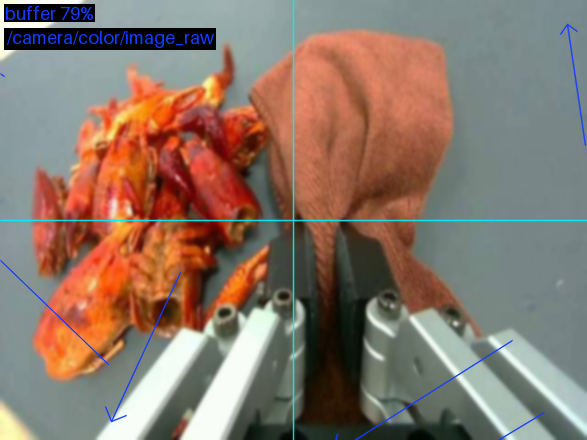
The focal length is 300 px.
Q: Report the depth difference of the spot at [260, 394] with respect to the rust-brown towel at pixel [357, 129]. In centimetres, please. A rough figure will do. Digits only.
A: -7
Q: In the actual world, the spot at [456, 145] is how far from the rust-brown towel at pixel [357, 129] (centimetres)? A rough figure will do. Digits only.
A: 7
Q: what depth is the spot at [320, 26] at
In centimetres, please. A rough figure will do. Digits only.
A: 27
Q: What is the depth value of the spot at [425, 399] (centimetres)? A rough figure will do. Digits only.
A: 7
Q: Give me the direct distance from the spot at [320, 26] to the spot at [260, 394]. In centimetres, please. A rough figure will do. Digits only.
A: 26
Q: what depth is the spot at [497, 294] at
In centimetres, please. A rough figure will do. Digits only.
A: 13
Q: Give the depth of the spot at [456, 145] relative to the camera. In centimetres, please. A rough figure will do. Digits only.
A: 17
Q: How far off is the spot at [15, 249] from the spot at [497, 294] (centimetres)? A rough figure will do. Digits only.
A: 27
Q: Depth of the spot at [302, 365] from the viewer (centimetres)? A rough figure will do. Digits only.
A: 9
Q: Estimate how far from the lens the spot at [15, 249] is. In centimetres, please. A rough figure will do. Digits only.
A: 19
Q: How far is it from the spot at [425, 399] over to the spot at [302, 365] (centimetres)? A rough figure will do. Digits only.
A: 3
